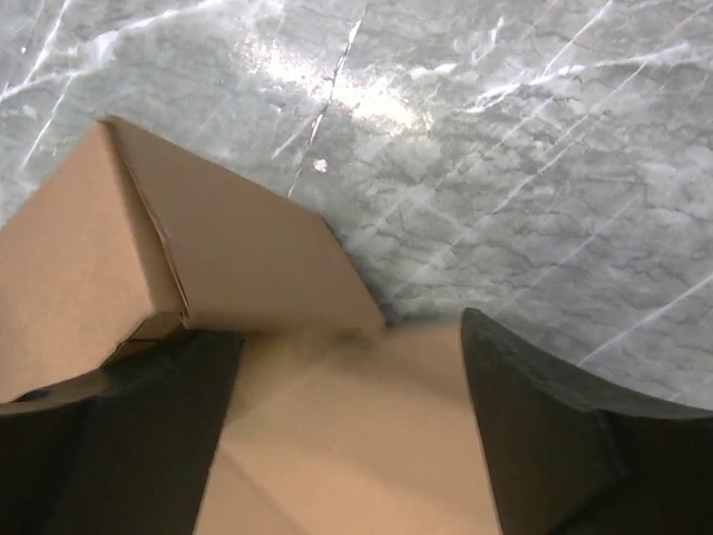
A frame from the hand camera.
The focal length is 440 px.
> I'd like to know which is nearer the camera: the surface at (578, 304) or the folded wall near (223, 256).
The folded wall near (223, 256)
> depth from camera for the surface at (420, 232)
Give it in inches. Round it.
~7 inches
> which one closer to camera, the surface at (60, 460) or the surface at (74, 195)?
The surface at (60, 460)
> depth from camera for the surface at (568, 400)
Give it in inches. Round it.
~3 inches
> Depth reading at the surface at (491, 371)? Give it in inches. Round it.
~5 inches
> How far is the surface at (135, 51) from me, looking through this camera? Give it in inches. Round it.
~8 inches
